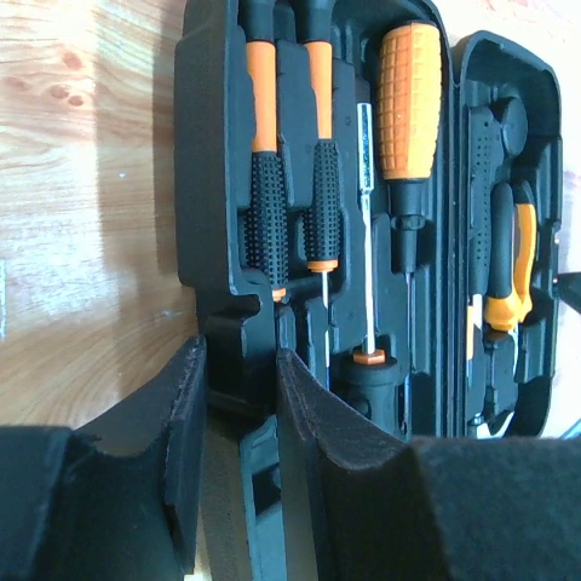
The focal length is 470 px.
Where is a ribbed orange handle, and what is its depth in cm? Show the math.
Location: (410, 55)
Edges: (409, 24), (409, 178)
Span in pixels = 178 - 24 = 154 px
Real span: about 6.1 cm
Distance from the camera = focal length * real span / span in pixels = 470 * 6.1 / 154 = 18.6 cm
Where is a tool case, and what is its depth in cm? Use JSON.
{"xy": [488, 69], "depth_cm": 26.9}
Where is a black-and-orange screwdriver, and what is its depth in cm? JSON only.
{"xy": [268, 212], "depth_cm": 14.6}
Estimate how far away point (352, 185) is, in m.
0.175
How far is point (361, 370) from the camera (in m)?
0.189
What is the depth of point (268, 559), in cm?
15.6
